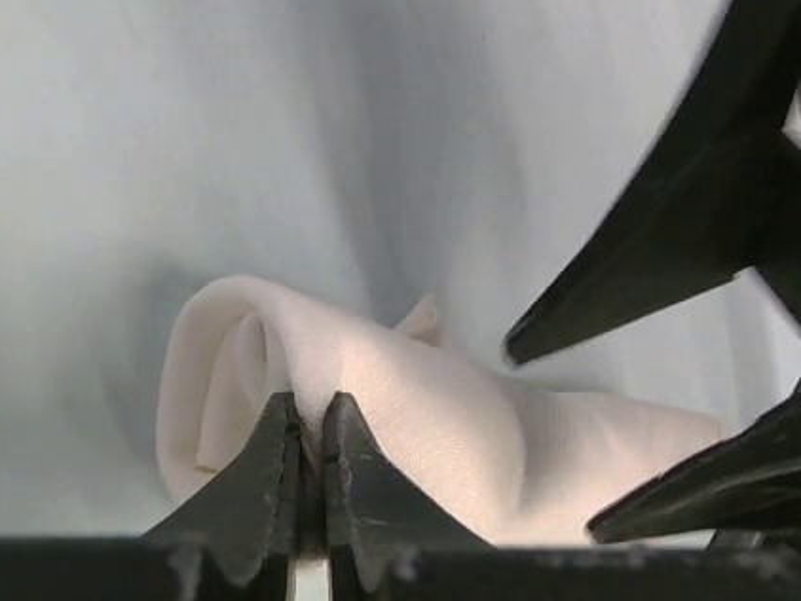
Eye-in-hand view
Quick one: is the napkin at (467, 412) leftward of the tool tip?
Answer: no
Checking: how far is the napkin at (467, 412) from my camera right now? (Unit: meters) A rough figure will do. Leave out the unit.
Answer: 0.19
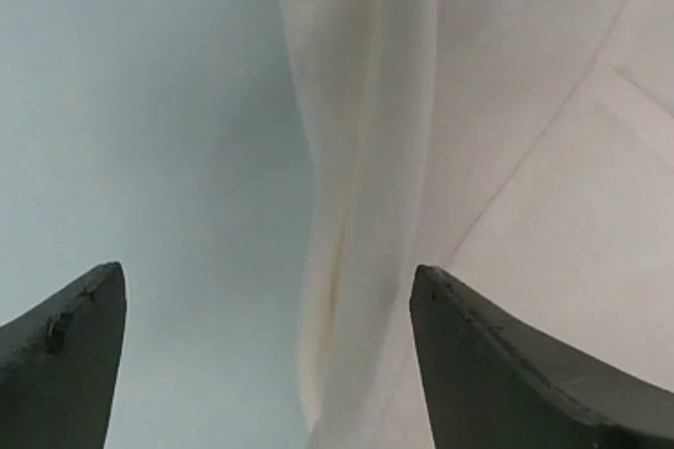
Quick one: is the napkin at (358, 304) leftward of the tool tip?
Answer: no
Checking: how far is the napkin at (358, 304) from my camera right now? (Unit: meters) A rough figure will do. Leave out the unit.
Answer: 0.20
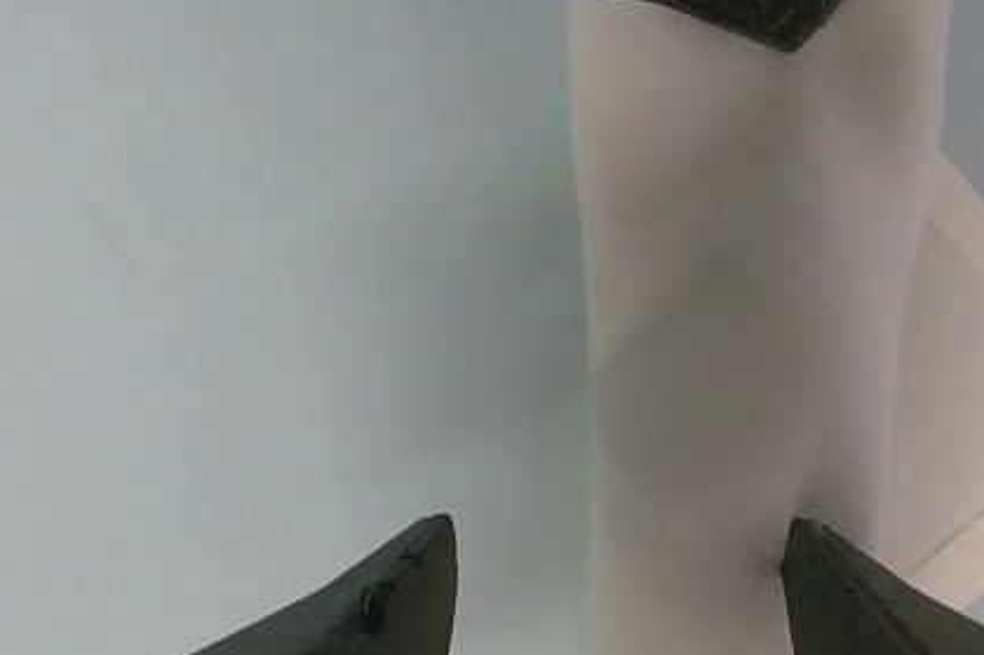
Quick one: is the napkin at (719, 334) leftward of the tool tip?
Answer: no
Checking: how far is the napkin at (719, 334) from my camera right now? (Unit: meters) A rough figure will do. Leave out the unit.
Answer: 0.17
